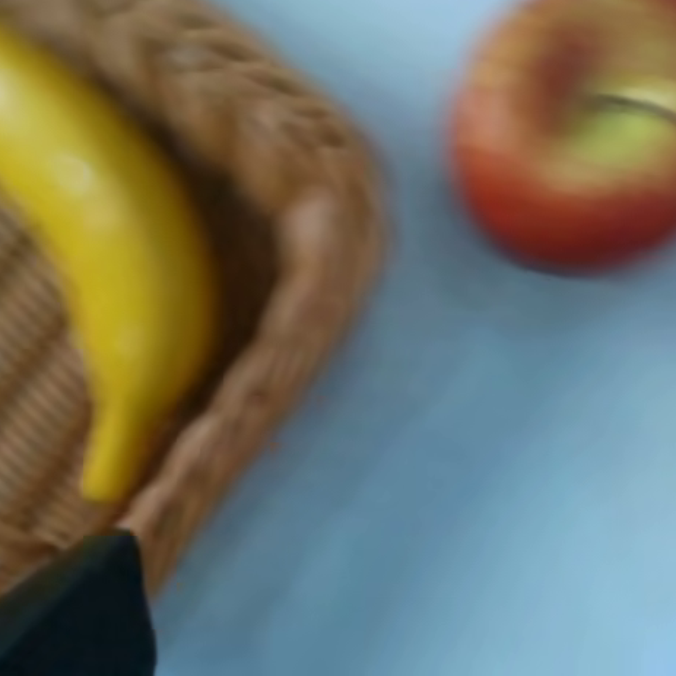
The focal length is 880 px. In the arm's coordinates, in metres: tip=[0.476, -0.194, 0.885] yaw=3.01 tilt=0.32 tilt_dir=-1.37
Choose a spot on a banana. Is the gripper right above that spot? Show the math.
Banana: at (107, 253)
Going straight down, the gripper lands at: (521, 379)
Offset right in the image ≈ -0.111 m
Offset up in the image ≈ 0.041 m
Image right, in the arm's axes = (cos(yaw), sin(yaw)) = (cos(3.01), sin(3.01)) = (-0.991, 0.131)
Image up, in the arm's axes = (-sin(yaw), cos(yaw)) = (-0.131, -0.991)
Move = offset right × image right + offset up × image up = -0.111 × (-0.991, 0.131) + 0.041 × (-0.131, -0.991) = (0.105, -0.055) m
Goal = tip + move = (0.476, -0.194) + (0.105, -0.055) = (0.581, -0.249) m
Length of the move = √(0.105² + (-0.055)²) = 0.119 m
Lined up (within 0.02 m)? 0.119 ≥ 0.02, so no
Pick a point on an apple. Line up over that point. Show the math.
Apple: at (594, 114)
Going straight down, the gripper lands at: (521, 379)
Offset right in the image ≈ 0.020 m
Offset up in the image ≈ 0.073 m
Image right, in the arm's axes = (cos(yaw), sin(yaw)) = (cos(3.01), sin(3.01)) = (-0.991, 0.131)
Image up, in the arm's axes = (-sin(yaw), cos(yaw)) = (-0.131, -0.991)
Move = offset right × image right + offset up × image up = 0.020 × (-0.991, 0.131) + 0.073 × (-0.131, -0.991) = (-0.029, -0.070) m
Goal = tip + move = (0.476, -0.194) + (-0.029, -0.070) = (0.447, -0.264) m
Length of the move = √((-0.029)² + (-0.070)²) = 0.076 m
Lined up to begin with (within 0.02 m)? 0.076 ≥ 0.02, so no
